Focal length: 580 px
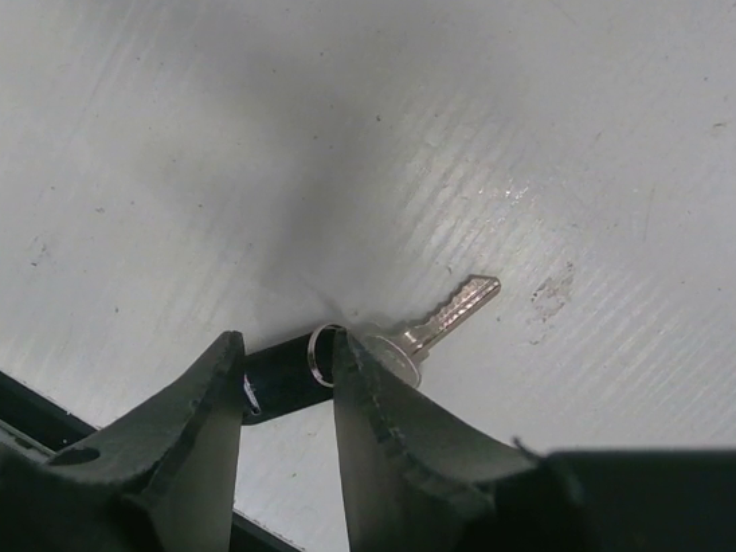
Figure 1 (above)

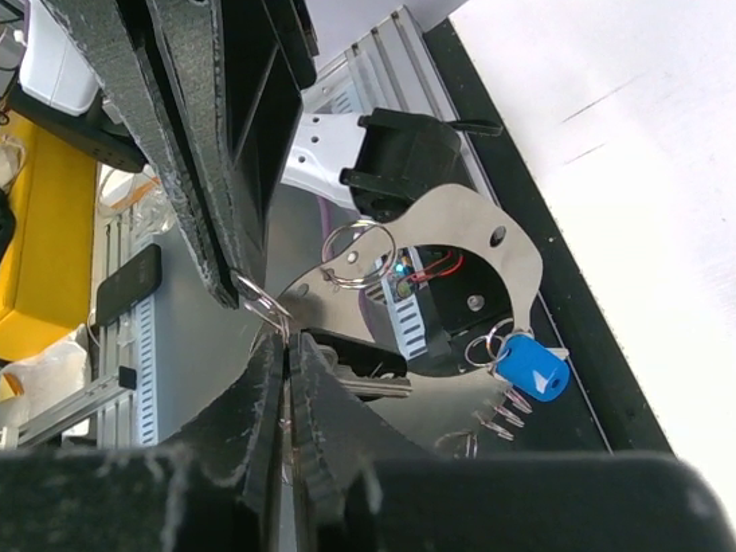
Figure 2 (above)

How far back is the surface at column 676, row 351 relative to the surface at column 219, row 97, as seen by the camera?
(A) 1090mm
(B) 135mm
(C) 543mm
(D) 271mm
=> D
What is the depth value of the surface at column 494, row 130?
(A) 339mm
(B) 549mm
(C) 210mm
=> B
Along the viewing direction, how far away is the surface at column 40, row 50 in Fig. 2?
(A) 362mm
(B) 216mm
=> A
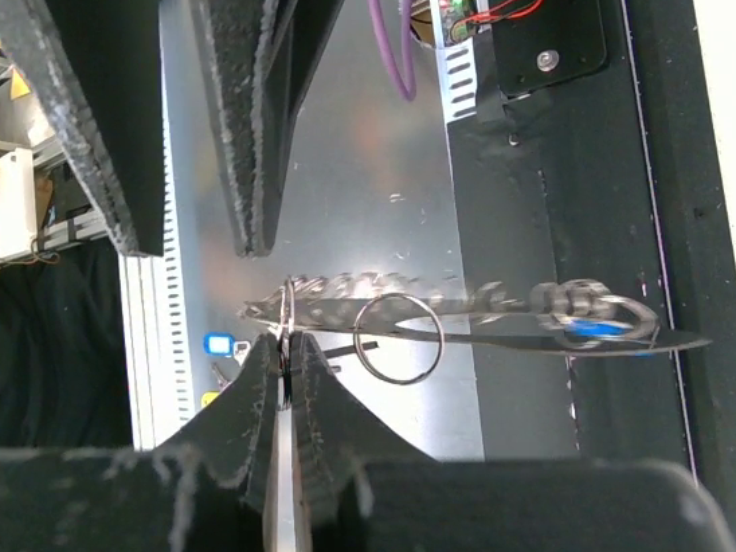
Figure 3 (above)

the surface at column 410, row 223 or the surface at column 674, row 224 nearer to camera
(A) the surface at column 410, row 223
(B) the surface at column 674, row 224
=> B
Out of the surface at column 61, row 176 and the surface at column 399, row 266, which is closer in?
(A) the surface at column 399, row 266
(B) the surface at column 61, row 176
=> A
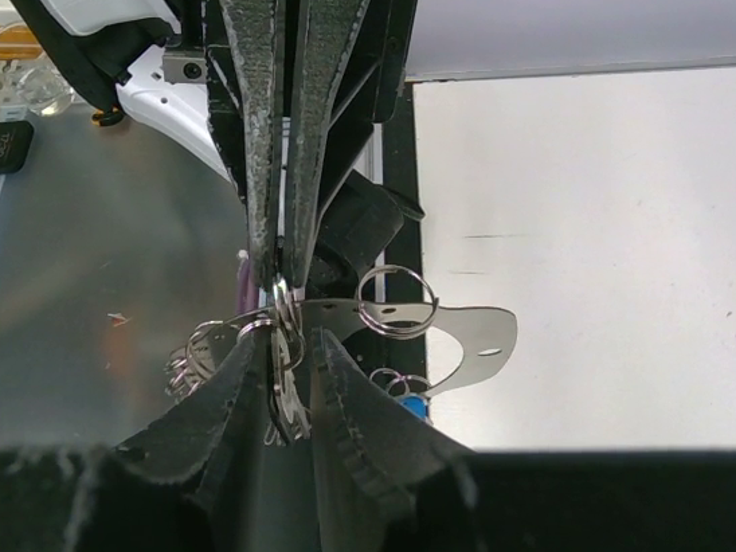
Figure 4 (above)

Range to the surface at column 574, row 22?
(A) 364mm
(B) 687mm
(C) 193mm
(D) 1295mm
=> B
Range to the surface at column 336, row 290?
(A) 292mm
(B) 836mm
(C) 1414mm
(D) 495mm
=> D
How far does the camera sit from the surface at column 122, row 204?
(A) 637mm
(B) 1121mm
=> A
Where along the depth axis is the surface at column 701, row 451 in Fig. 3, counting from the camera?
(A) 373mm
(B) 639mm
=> A
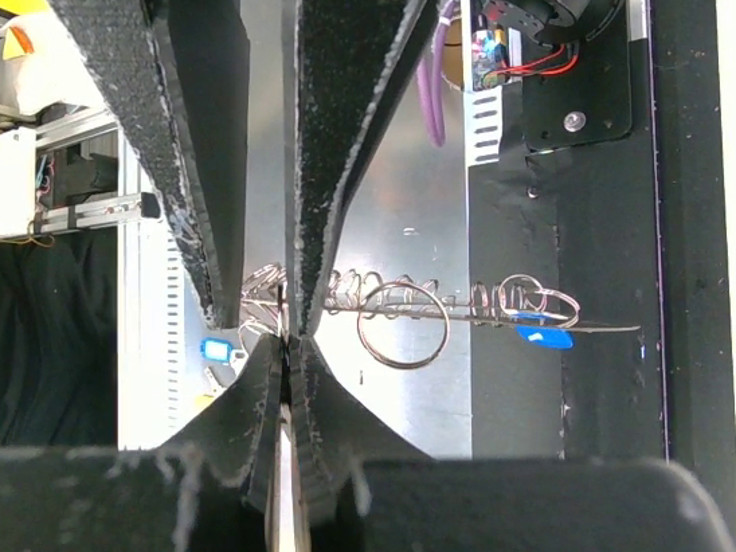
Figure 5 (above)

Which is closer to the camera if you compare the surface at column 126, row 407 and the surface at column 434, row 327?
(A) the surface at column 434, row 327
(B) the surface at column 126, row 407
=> A
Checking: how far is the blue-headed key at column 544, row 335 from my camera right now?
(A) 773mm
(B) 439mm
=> B
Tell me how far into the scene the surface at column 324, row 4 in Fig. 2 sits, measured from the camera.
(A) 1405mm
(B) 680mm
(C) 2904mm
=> B
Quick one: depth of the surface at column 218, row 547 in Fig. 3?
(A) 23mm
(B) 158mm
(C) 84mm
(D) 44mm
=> D
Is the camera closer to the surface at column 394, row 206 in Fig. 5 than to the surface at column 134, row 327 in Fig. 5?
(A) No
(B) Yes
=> B
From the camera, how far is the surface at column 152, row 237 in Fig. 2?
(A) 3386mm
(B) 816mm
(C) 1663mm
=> B
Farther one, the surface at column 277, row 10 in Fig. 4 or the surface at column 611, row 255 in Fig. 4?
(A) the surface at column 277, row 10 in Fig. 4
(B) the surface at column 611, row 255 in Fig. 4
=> B
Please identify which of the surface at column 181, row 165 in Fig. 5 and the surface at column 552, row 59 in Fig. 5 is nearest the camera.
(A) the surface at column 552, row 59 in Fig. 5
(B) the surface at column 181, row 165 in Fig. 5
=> B
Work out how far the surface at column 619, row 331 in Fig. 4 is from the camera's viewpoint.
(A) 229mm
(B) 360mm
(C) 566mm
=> C
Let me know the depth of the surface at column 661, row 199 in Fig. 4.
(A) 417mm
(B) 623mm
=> B
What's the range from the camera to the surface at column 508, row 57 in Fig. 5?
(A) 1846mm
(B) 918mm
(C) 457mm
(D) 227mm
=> C
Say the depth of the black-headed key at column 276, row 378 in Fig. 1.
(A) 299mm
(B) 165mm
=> B
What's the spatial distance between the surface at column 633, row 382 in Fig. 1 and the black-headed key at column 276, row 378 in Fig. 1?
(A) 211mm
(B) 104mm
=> B
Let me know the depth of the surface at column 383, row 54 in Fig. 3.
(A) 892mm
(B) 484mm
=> B
